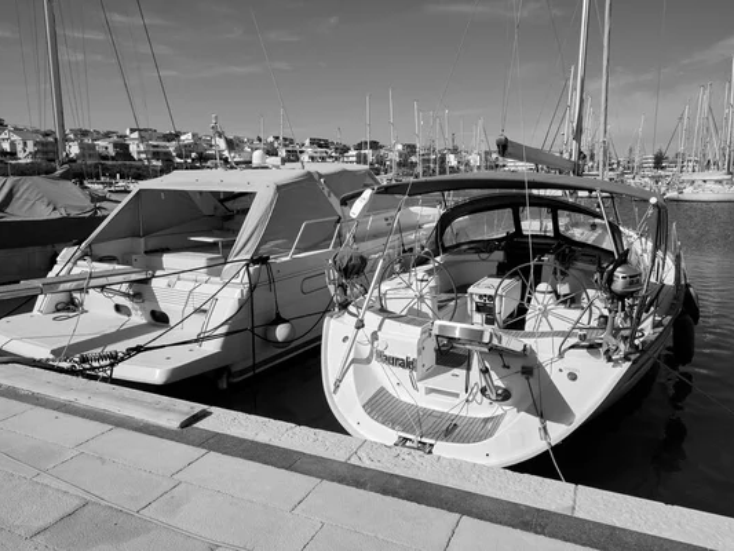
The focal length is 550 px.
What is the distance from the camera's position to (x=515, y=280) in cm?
621

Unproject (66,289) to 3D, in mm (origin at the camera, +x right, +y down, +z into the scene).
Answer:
(-3522, 170, 6453)

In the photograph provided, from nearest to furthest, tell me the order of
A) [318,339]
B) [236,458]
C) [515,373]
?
[236,458] → [515,373] → [318,339]

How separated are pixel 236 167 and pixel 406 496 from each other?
25.9ft

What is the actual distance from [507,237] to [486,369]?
3191 millimetres

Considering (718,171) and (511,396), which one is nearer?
(511,396)

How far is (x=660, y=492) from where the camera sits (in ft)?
16.7

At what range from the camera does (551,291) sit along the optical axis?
586 cm

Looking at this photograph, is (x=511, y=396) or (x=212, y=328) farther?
(x=212, y=328)

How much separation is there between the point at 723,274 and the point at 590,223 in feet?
32.1

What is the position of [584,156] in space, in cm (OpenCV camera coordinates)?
(445, -244, 1137)

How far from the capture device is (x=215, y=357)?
6.50 metres

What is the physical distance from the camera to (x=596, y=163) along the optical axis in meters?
27.2

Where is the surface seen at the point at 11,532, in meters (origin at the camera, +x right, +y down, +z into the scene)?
(-1.89, 1.36, 2.92)

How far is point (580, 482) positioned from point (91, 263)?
6.74 m

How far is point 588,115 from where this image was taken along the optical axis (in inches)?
939

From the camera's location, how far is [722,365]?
26.5 feet

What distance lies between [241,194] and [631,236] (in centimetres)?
718

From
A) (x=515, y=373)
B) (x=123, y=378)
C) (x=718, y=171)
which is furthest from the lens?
(x=718, y=171)

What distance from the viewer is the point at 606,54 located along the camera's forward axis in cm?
1341

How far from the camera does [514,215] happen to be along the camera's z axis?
24.5 feet

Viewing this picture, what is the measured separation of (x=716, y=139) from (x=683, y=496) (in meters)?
55.0

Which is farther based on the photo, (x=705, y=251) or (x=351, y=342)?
(x=705, y=251)
